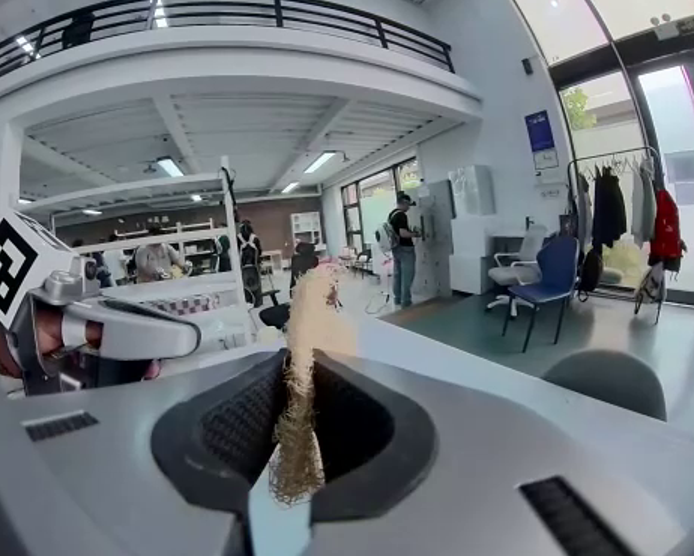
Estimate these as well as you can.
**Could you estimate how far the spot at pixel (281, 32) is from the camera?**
46.1 inches

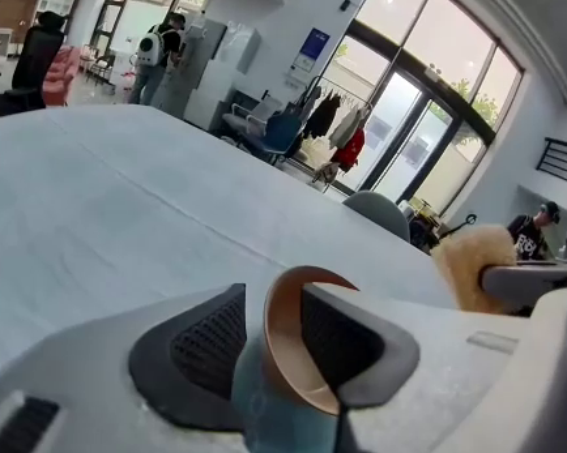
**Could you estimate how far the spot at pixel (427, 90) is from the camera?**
101.1 inches

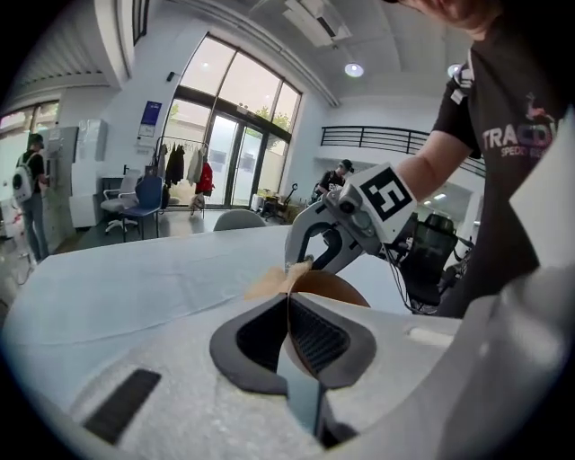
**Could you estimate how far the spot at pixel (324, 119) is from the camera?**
186.2 inches

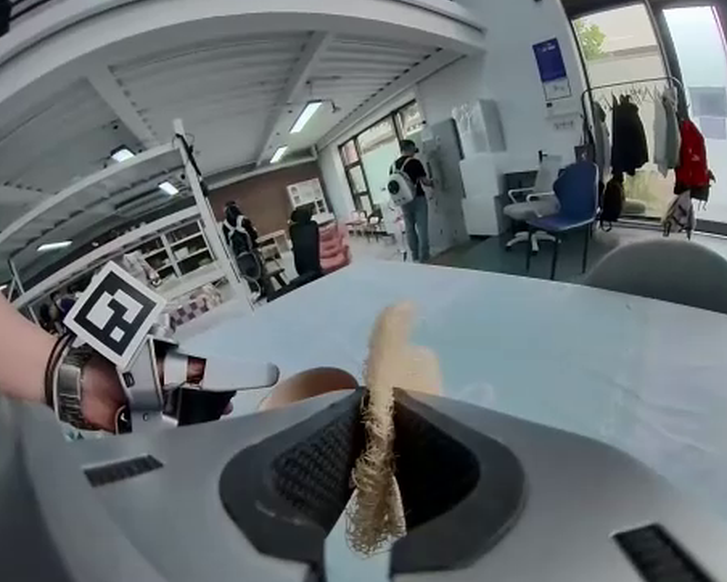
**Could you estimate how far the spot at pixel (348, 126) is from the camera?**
180.3 inches

